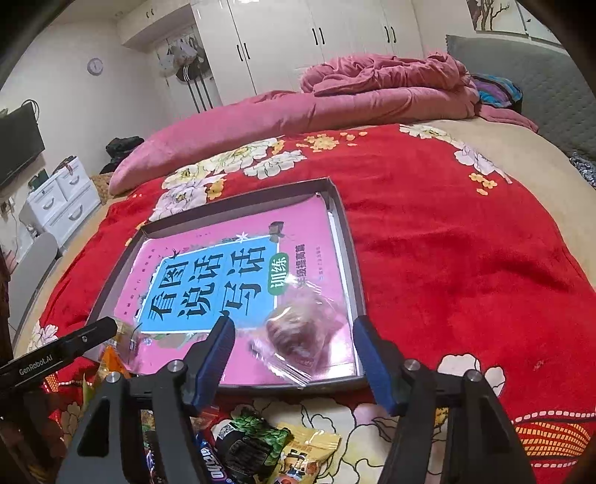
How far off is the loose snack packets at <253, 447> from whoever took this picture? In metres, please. Roughly 0.098 metres from the viewpoint.
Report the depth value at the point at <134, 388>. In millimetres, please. That's 61 millimetres.
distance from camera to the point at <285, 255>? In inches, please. It's roughly 8.9 inches from the lens.
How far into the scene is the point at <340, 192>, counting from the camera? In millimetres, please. It's roughly 269 millimetres from the lens.
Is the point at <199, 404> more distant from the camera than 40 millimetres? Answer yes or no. yes
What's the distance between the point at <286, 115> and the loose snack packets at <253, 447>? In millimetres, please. ~647 millimetres
